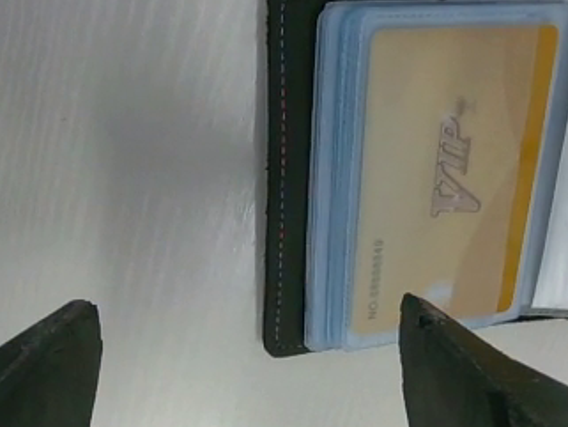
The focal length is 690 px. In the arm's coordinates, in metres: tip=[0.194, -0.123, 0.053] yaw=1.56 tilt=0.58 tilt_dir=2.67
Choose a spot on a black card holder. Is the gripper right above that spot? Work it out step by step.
Black card holder: pixel (298, 0)
Spot straight below the gripper: (206, 249)
Gap right in the picture ≈ 0.023 m
Gap up in the picture ≈ 0.063 m
Picture right, in the arm's axes = (cos(yaw), sin(yaw)) = (cos(1.56), sin(1.56)) = (0.011, 1.000)
Picture up, in the arm's axes = (-sin(yaw), cos(yaw)) = (-1.000, 0.011)
Move = gap right * picture right + gap up * picture up = 0.023 * (0.011, 1.000) + 0.063 * (-1.000, 0.011) = (-0.063, 0.024) m
New position = tip + move = (0.194, -0.123) + (-0.063, 0.024) = (0.131, -0.099) m
Length of the move = sqrt((-0.063)^2 + 0.024^2) = 0.067 m
Lined up (within 0.02 m)? 0.067 >= 0.02, so no
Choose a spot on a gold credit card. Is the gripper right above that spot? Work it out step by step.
Gold credit card: pixel (455, 93)
Spot straight below the gripper: (206, 249)
Gap right in the picture ≈ 0.064 m
Gap up in the picture ≈ 0.041 m
Picture right, in the arm's axes = (cos(yaw), sin(yaw)) = (cos(1.56), sin(1.56)) = (0.011, 1.000)
Picture up, in the arm's axes = (-sin(yaw), cos(yaw)) = (-1.000, 0.011)
Move = gap right * picture right + gap up * picture up = 0.064 * (0.011, 1.000) + 0.041 * (-1.000, 0.011) = (-0.040, 0.064) m
New position = tip + move = (0.194, -0.123) + (-0.040, 0.064) = (0.154, -0.059) m
Length of the move = sqrt((-0.040)^2 + 0.064^2) = 0.075 m
Lined up (within 0.02 m)? 0.075 >= 0.02, so no
